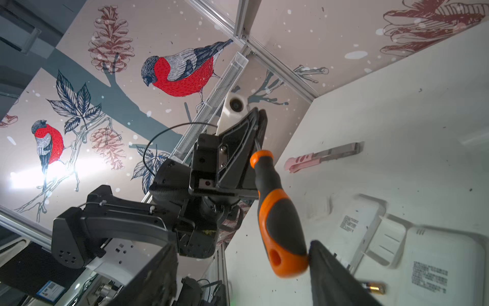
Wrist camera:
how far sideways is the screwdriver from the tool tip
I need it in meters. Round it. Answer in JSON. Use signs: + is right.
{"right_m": 0.02}
